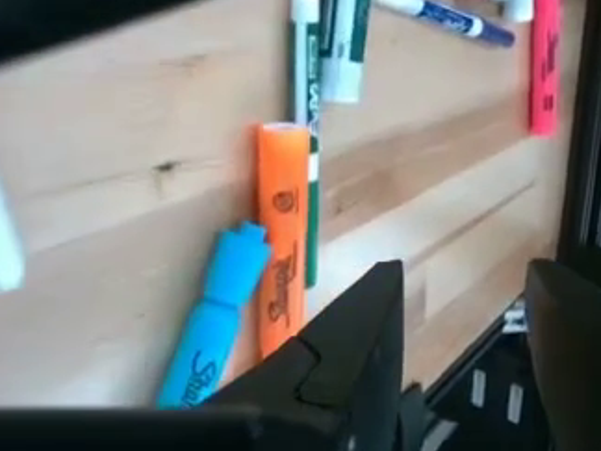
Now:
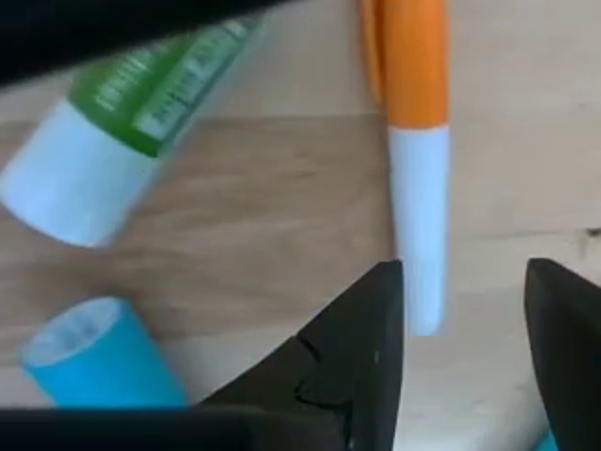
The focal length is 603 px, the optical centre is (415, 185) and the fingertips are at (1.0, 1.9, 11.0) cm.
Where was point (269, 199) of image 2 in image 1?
out of view
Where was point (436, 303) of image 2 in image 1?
[14, 260]
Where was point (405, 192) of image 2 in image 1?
out of view
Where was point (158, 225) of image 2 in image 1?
out of view
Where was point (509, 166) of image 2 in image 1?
[56, 125]
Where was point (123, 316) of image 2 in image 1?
out of view
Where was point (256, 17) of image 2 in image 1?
out of view
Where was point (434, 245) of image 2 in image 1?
out of view
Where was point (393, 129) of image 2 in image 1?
out of view
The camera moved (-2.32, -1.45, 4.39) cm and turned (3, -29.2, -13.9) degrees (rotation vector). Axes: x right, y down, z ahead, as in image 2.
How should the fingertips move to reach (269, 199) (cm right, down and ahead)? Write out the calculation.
In image 1: out of view, so can't triangulate
Depth ≈ 11.9 cm
Right of the camera = (x - centre x) × depth / focal length = (269 - 415) × 11.9 / 603 = -2.9 cm
Down from the camera = (y - centre y) × depth / focal length = (199 - 185) × 11.9 / 603 = 0.3 cm
Offset = (right, down, depth) - fingertips = (-2.9, 0.3, 11.9) - (1.0, 1.9, 11.0) = (-3.9, -1.6, 0.9) cm
Would closing now pinch that exact spot? maybe
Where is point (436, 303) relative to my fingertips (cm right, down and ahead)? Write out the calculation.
In image 1: (14, 260)
Lens distortion: small
Corrected for the turn = (14, 260) rotated by (-3, 29.2, 13.9) degrees = (357, 228)
Shift in x = 357 - 436 = -79 px
Pixels from centre = 357 - 415 = -58 px
Depth = (focal length × move right - pixels from centre × move ahead) / shift = (603 × (-2.32) - (-58) × 4.39) / (-79) = (-1398.96 - (-254.62)) / (-79) = -1144.34 / (-79) = 14.5 cm
Right of the camera = (x - centre x) × depth / focal length = (436 - 415) × 14.5 / 603 = 0.5 cm
Down from the camera = (y - centre y) × depth / focal length = (303 - 185) × 14.5 / 603 = 2.8 cm
Offset = (right, down, depth) - fingertips = (0.5, 2.8, 14.5) - (1.0, 1.9, 11.0) = (-0.5, 0.9, 3.5) cm
Would closing now pinch that exact spot? no
